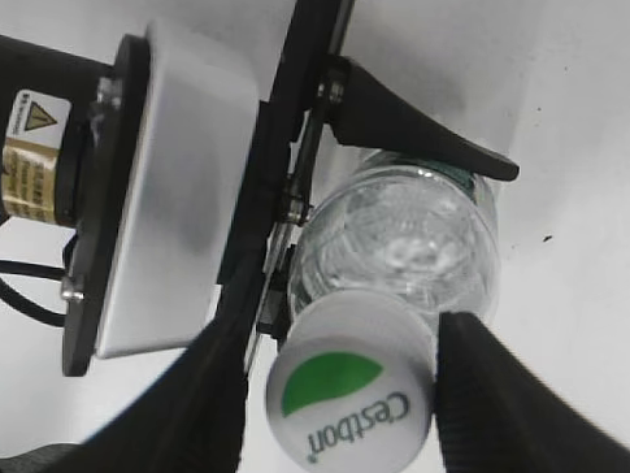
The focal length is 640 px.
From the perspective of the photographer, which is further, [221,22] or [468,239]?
[221,22]

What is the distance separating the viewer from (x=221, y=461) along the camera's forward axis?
103mm

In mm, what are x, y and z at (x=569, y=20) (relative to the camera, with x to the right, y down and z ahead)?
(100, -85, 247)

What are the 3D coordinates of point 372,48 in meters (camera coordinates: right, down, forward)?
(0.024, -0.078, 0.265)

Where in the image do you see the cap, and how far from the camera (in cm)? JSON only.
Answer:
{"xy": [347, 406], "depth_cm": 10.9}

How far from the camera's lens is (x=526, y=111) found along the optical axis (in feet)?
0.866

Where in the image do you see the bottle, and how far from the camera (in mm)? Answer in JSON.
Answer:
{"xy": [409, 233], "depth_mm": 168}

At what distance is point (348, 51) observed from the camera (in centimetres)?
26.7

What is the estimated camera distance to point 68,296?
0.138 metres

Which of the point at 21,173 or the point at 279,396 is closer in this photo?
the point at 279,396

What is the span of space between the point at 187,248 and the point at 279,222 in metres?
0.065

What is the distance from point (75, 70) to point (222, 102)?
91mm

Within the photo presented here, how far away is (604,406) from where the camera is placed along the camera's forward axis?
314 mm

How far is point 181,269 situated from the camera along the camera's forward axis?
13.5 cm

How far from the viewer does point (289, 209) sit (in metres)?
0.191

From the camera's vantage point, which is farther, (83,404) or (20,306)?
(83,404)

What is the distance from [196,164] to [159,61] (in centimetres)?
2.1

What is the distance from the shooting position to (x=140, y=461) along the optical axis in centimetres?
7.5

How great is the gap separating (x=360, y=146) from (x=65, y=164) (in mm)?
86
